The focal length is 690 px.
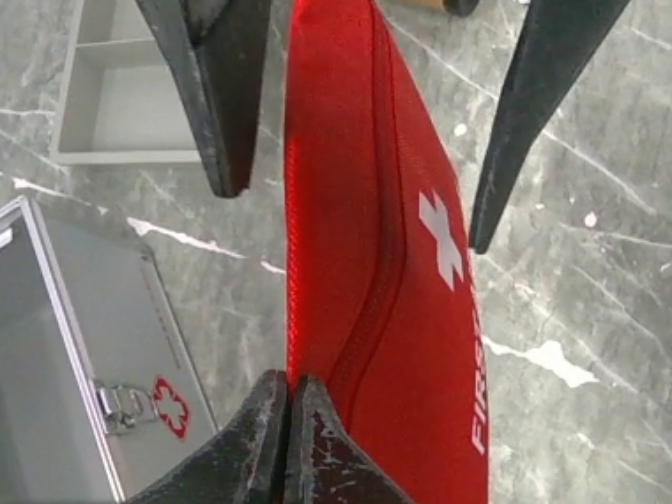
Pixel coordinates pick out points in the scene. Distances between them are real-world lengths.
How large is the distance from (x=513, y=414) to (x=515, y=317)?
5.4 centimetres

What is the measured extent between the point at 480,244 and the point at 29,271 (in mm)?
344

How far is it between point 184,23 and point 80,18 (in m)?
0.415

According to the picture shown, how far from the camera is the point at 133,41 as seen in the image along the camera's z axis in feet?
1.611

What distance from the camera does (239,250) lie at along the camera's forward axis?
1.507 ft

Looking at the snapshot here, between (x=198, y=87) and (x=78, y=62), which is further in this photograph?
(x=78, y=62)

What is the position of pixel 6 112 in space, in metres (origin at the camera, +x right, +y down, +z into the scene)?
(-0.264, -0.111, 0.558)

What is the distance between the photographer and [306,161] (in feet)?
0.588

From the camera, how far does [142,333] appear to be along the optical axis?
0.408 m

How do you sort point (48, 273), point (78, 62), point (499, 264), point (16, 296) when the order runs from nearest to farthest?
point (48, 273) → point (499, 264) → point (16, 296) → point (78, 62)

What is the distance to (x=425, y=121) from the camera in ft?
0.804

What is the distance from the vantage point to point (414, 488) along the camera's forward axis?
17.1 centimetres

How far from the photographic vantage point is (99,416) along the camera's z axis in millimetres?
325

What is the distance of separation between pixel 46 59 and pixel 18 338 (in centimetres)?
22.4

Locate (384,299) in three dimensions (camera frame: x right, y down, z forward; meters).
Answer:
(0.012, 0.012, 0.173)

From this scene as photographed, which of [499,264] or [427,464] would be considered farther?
[499,264]

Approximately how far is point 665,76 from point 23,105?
18.09 inches

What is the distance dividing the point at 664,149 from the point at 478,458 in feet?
0.835

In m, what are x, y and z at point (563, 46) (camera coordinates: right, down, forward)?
(0.042, -0.037, 0.131)

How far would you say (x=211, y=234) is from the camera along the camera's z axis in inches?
18.48

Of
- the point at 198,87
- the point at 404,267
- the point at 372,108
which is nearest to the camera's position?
the point at 198,87

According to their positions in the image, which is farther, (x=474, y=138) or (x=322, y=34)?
(x=474, y=138)

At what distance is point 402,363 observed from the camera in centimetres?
17.6
